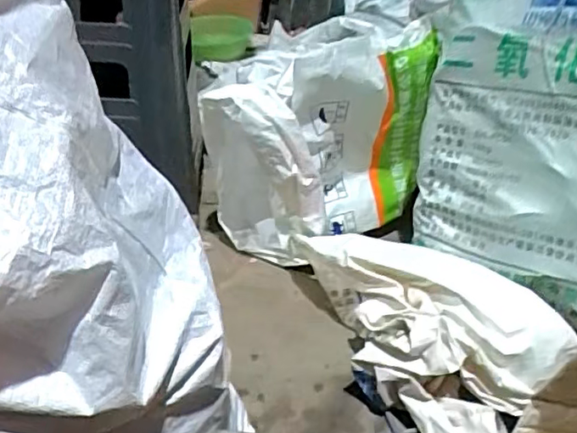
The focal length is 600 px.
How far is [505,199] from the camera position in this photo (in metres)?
1.083

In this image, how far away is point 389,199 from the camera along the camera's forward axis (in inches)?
53.28

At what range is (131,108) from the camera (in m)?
1.228

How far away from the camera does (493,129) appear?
1084mm

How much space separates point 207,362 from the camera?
563 millimetres

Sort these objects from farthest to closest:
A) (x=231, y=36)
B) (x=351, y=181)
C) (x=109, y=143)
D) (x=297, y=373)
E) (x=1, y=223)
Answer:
(x=231, y=36) > (x=351, y=181) > (x=297, y=373) > (x=109, y=143) > (x=1, y=223)

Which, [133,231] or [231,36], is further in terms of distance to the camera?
[231,36]

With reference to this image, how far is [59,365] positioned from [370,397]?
0.598 metres

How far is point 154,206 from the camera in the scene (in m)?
0.580

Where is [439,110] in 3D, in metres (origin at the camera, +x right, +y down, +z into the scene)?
(0.292, -0.204, 1.158)

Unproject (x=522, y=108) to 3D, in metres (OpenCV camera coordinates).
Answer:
(0.405, -0.187, 1.039)

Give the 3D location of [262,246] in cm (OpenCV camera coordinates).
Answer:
(-5.6, 6.5, 129.7)

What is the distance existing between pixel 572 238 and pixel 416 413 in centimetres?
41.9

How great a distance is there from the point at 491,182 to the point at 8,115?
879 mm

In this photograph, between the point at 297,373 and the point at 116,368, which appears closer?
the point at 116,368

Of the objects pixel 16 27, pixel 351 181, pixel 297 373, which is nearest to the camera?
pixel 16 27

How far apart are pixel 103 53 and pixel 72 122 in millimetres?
818

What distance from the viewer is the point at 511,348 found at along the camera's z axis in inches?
34.06

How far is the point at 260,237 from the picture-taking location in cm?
131.7

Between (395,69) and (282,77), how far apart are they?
22.7cm

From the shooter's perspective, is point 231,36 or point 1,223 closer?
point 1,223

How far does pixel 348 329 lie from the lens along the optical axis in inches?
44.21

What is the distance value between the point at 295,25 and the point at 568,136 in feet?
4.410
